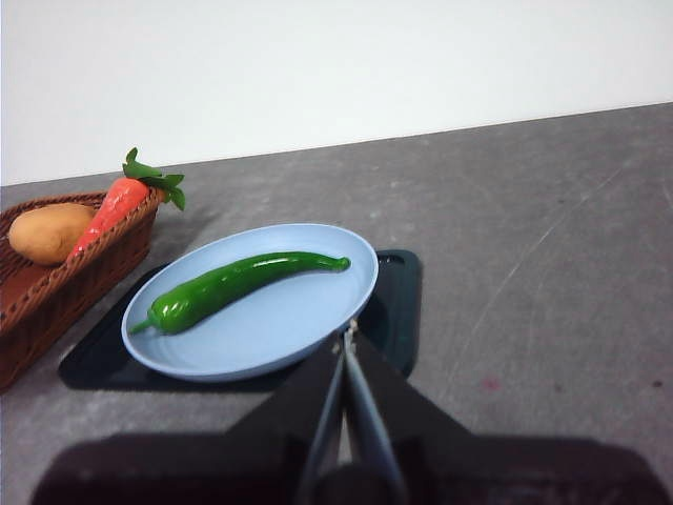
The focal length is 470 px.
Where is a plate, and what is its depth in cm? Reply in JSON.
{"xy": [269, 328], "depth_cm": 35.9}
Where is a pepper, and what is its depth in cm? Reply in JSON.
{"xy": [204, 295], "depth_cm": 37.2}
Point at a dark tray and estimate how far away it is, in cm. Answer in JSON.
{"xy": [99, 363], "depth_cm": 36.0}
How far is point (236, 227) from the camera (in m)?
0.541
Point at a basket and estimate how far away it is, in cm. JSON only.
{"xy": [43, 299], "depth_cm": 35.5}
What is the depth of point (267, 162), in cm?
73.0
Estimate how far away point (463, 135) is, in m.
0.676
